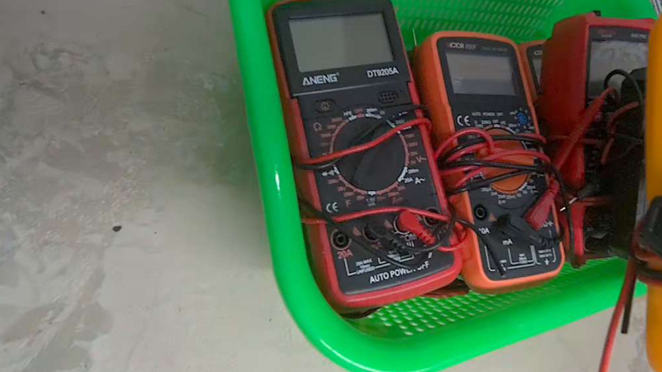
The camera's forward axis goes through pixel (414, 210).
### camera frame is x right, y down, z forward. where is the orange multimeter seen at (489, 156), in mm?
(60, -29, 285)

